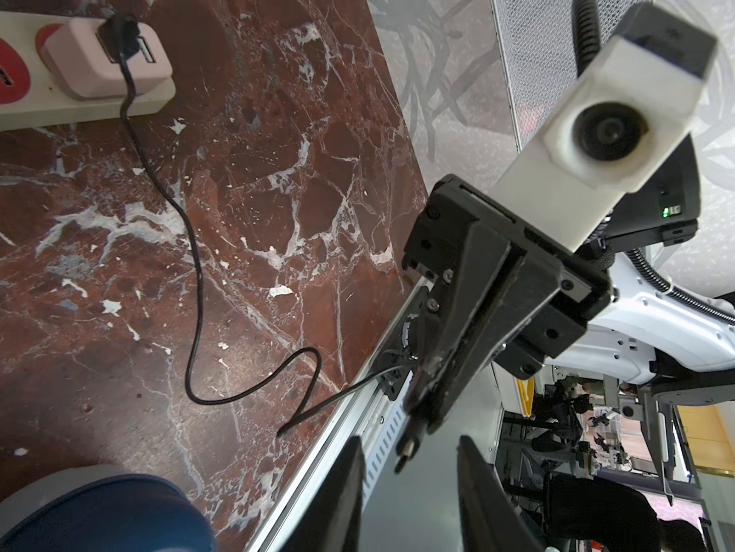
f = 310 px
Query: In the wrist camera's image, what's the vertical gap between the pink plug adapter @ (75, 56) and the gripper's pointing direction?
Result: 0.110 metres up.
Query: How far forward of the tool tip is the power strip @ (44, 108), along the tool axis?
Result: 0.134 metres.
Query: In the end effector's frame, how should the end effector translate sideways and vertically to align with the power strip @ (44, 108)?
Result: 0.208 metres to the left / 0.088 metres up.
